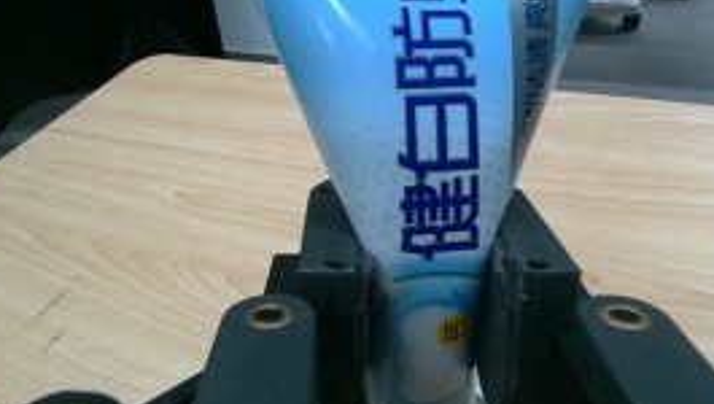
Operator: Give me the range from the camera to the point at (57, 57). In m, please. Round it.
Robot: 1.48 metres
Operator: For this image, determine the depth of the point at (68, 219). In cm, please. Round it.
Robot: 37 centimetres
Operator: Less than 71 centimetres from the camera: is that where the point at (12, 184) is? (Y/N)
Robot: Y
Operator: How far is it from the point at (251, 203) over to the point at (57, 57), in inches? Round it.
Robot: 54 inches
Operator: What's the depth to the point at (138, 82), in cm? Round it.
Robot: 51 centimetres
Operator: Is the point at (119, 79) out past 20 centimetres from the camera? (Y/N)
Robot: Y
